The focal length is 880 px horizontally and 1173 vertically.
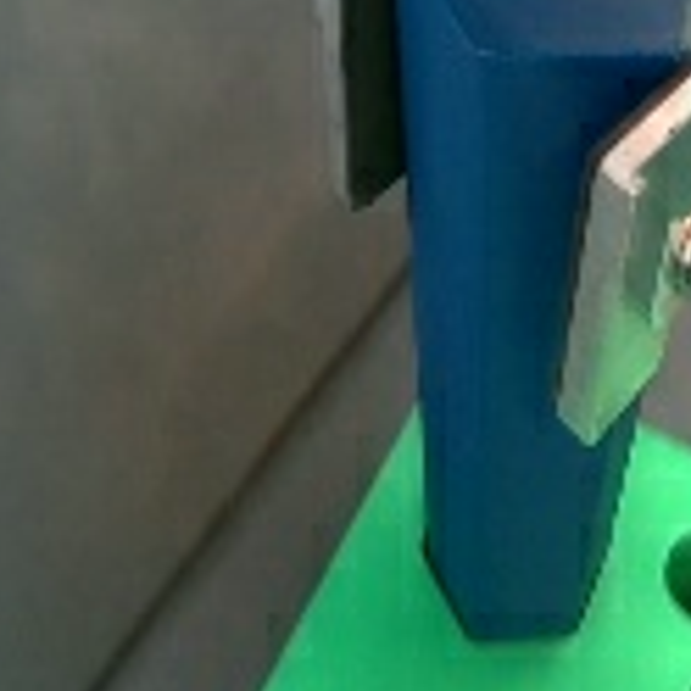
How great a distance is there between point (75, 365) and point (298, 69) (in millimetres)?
123

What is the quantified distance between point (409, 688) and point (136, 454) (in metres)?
0.125

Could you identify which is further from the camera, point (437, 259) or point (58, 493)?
point (58, 493)

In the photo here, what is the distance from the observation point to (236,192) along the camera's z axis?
1.086ft

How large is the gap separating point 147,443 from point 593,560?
0.531 feet

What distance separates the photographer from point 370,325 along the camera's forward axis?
1.176ft

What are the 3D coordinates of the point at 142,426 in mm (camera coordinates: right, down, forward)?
(-69, 21, 305)

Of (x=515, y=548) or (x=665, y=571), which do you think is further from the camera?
(x=665, y=571)

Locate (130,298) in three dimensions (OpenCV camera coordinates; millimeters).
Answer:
(-72, -12, 308)

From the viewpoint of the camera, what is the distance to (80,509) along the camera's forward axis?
29.2 cm

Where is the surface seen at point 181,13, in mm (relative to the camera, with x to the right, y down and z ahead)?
(-58, -89, 328)

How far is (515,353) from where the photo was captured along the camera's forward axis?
0.149 meters

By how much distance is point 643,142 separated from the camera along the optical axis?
107 mm

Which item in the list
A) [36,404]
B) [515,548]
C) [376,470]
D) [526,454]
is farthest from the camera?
[376,470]

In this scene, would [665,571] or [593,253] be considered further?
[665,571]

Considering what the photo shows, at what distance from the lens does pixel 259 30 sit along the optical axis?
34.3 centimetres

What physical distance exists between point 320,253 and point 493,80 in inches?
9.06

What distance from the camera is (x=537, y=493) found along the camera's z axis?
0.176m

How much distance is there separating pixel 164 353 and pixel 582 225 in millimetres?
213

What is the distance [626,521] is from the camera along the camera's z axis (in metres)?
0.237

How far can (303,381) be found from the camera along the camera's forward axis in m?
0.337

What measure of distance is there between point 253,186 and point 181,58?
0.042 m

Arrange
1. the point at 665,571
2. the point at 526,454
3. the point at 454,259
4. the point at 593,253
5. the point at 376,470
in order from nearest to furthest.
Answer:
1. the point at 593,253
2. the point at 454,259
3. the point at 526,454
4. the point at 665,571
5. the point at 376,470
